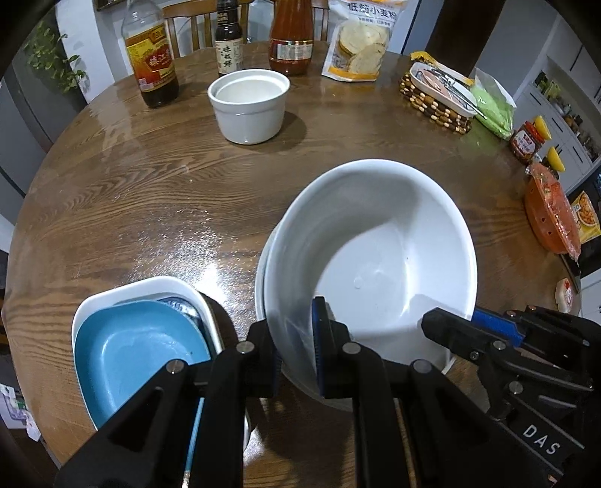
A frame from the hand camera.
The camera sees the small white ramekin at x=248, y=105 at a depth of 7 in.
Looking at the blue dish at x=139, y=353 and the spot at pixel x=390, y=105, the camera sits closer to the blue dish at x=139, y=353.
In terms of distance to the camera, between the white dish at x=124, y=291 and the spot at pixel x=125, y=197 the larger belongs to the spot at pixel x=125, y=197.
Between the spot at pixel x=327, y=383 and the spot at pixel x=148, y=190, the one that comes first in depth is the spot at pixel x=327, y=383.
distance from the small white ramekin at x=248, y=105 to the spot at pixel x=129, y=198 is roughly 6 in
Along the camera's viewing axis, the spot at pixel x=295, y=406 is 5 in out.
